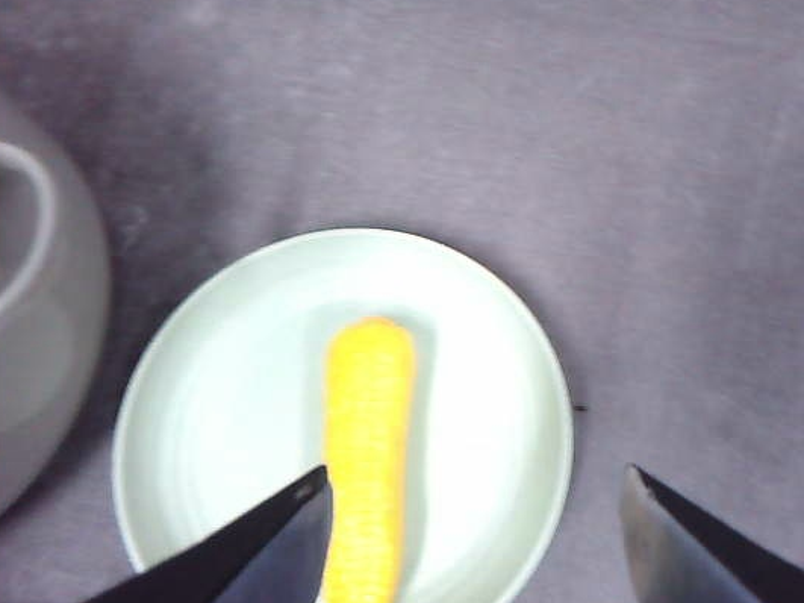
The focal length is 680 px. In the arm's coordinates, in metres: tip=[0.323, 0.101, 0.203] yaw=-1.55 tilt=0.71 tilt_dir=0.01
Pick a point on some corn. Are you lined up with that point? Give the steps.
Corn: at (370, 367)
Spot straight below the gripper: (471, 544)
Offset right in the picture ≈ -0.046 m
Offset up in the picture ≈ 0.071 m
Picture right, in the arm's axes = (cos(yaw), sin(yaw)) = (cos(-1.55), sin(-1.55)) = (0.021, -1.000)
Picture up, in the arm's axes = (-sin(yaw), cos(yaw)) = (1.000, 0.021)
Move = offset right × picture right + offset up × picture up = -0.046 × (0.021, -1.000) + 0.071 × (1.000, 0.021) = (0.070, 0.047) m
Target = tip + move = (0.323, 0.101) + (0.070, 0.047) = (0.393, 0.148) m
Distance to move = √(0.070² + 0.047²) = 0.084 m
Lined up (within 0.02 m)? 0.084 ≥ 0.02, so no
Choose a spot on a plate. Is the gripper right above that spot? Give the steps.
Plate: at (218, 428)
Spot straight below the gripper: (471, 544)
Offset right in the picture ≈ -0.122 m
Offset up in the picture ≈ 0.053 m
Picture right, in the arm's axes = (cos(yaw), sin(yaw)) = (cos(-1.55), sin(-1.55)) = (0.021, -1.000)
Picture up, in the arm's axes = (-sin(yaw), cos(yaw)) = (1.000, 0.021)
Move = offset right × picture right + offset up × picture up = -0.122 × (0.021, -1.000) + 0.053 × (1.000, 0.021) = (0.050, 0.123) m
Target = tip + move = (0.323, 0.101) + (0.050, 0.123) = (0.373, 0.224) m
Distance to move = √(0.050² + 0.123²) = 0.133 m
Lined up (within 0.02 m)? 0.133 ≥ 0.02, so no
